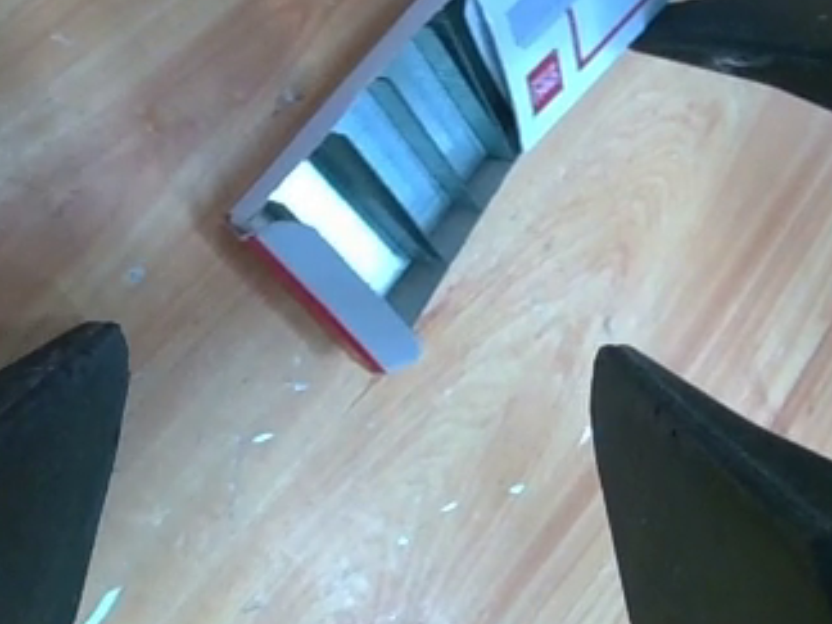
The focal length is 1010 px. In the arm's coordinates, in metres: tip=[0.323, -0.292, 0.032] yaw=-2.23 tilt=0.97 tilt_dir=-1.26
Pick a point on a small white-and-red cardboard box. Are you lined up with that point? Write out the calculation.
Small white-and-red cardboard box: at (363, 214)
Spot straight below the gripper: (250, 322)
Offset right in the picture ≈ 0.019 m
Offset up in the picture ≈ 0.018 m
Picture right, in the arm's axes = (cos(yaw), sin(yaw)) = (cos(-2.23), sin(-2.23)) = (-0.612, -0.790)
Picture up, in the arm's axes = (-sin(yaw), cos(yaw)) = (0.790, -0.612)
Move = offset right × picture right + offset up × picture up = 0.019 × (-0.612, -0.790) + 0.018 × (0.790, -0.612) = (0.003, -0.026) m
Target = tip + move = (0.323, -0.292) + (0.003, -0.026) = (0.326, -0.318) m
Length of the move = √(0.003² + (-0.026)²) = 0.026 m
Lined up (within 0.02 m)? 0.026 ≥ 0.02, so no
